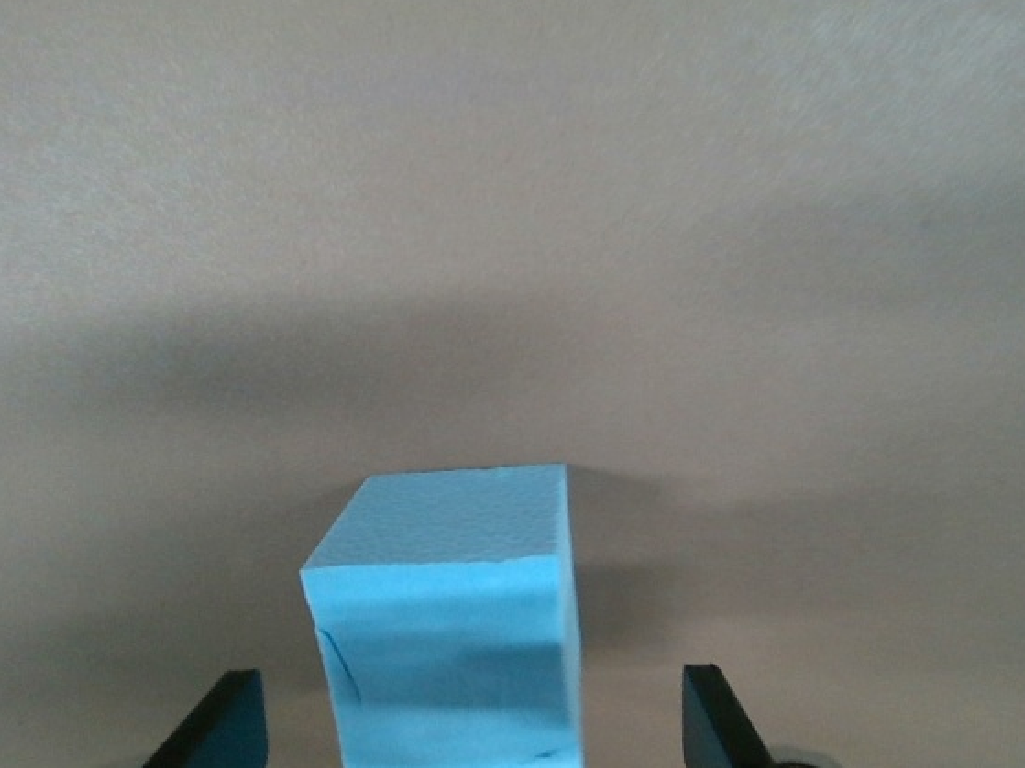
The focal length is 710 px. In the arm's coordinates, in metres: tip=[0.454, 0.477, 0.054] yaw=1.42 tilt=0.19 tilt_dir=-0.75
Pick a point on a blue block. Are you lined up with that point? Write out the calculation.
Blue block: pixel (451, 627)
Where the gripper would land: (474, 680)
Gap right in the image ~ -0.002 m
Gap up in the image ~ 0.022 m
Image right, in the arm's axes = (cos(yaw), sin(yaw)) = (cos(1.42), sin(1.42)) = (0.150, 0.989)
Image up, in the arm's axes = (-sin(yaw), cos(yaw)) = (-0.989, 0.150)
Move = gap right * image right + gap up * image up = -0.002 * (0.150, 0.989) + 0.022 * (-0.989, 0.150) = (-0.022, 0.001) m
Goal = tip + move = (0.454, 0.477) + (-0.022, 0.001) = (0.432, 0.478) m
Distance to move = sqrt((-0.022)**2 + 0.001**2) = 0.022 m
Lined up (within 0.02 m)? 0.022 >= 0.02, so no
